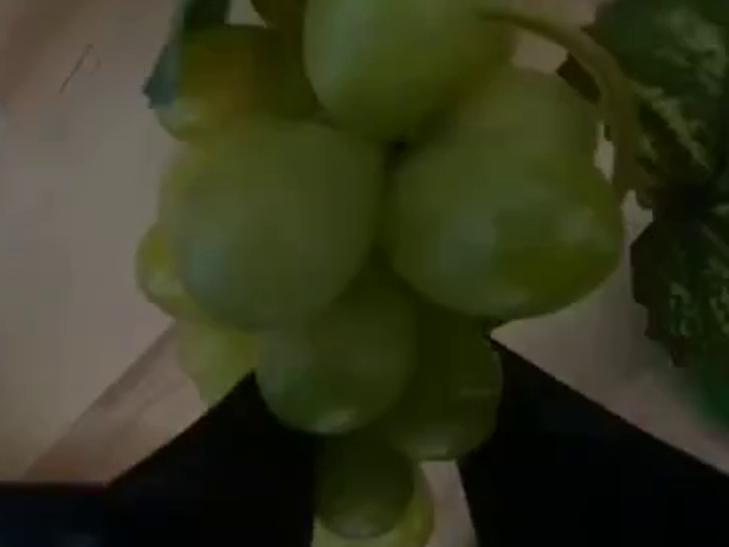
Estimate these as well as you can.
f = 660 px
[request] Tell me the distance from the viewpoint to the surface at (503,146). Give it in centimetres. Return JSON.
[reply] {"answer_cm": 7.3}
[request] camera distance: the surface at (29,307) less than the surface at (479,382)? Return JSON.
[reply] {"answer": false}
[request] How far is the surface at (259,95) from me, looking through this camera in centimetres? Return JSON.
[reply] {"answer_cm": 8.4}
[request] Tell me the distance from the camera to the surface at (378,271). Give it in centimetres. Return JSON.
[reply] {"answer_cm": 7.9}
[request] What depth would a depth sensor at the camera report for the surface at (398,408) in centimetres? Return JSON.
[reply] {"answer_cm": 8.3}
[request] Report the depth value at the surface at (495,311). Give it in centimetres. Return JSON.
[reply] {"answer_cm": 7.4}
